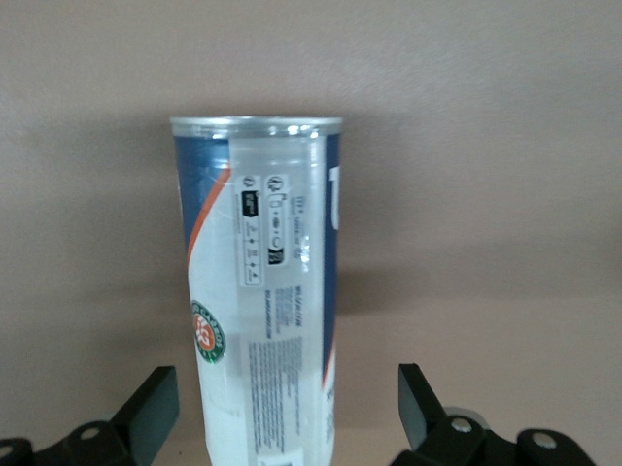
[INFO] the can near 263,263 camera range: 152 mm
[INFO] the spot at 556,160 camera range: 204 mm
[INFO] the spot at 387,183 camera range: 210 mm
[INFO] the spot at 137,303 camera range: 235 mm
